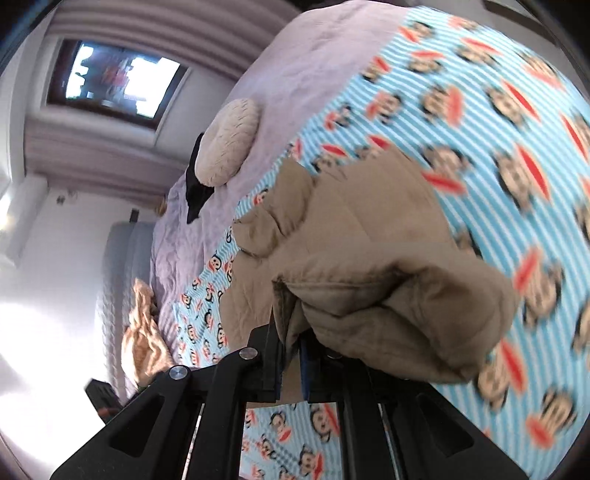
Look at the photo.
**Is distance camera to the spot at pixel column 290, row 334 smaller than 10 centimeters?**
Yes.

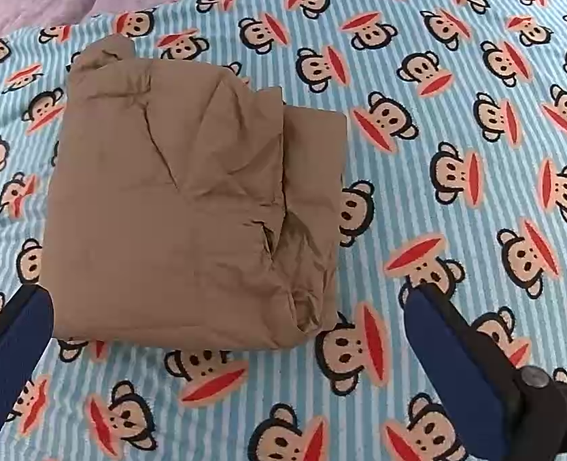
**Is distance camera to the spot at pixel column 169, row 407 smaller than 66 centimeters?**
Yes.

